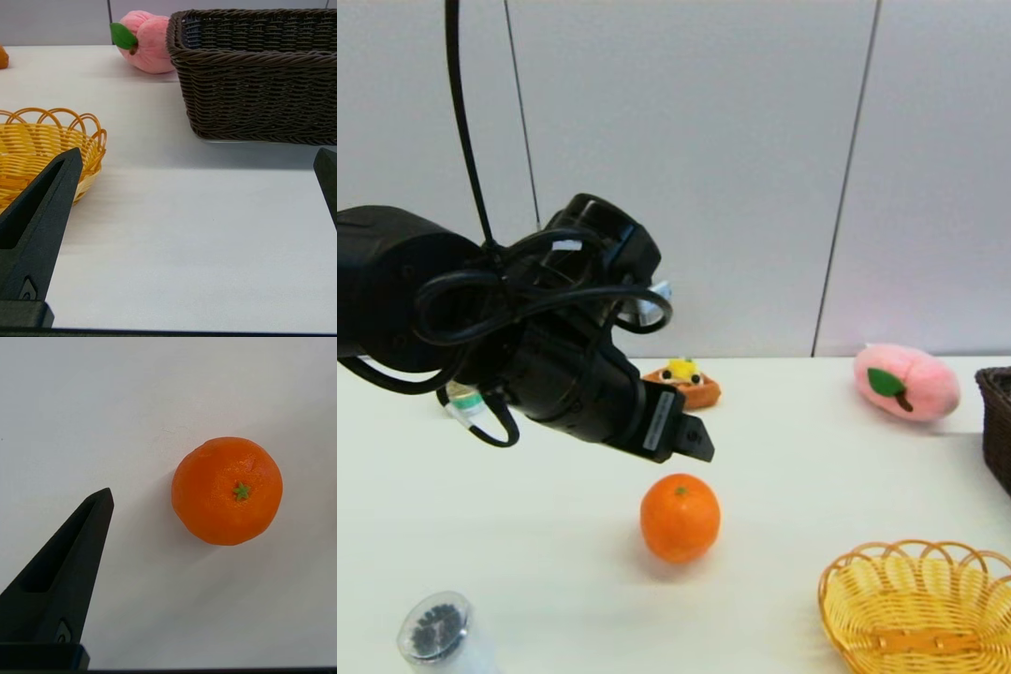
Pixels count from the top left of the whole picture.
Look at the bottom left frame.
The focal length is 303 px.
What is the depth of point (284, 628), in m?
0.274
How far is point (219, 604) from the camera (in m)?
0.262
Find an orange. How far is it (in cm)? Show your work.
Position in the image: (227, 491)
Endpoints: (182, 522), (273, 460)
Apparent size = √((273 - 182)² + (522 - 460)²) = 110 px
Actual size ≈ 7.3 cm
Depth = focal length × actual size / apparent size = 303 × 7.3 / 110 = 20.1 cm
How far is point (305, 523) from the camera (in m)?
0.272
